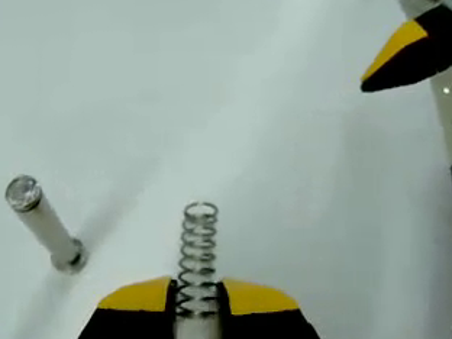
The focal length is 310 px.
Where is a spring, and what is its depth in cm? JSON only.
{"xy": [196, 291], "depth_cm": 11.3}
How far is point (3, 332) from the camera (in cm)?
9.3
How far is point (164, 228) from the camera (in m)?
0.14
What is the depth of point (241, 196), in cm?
15.1
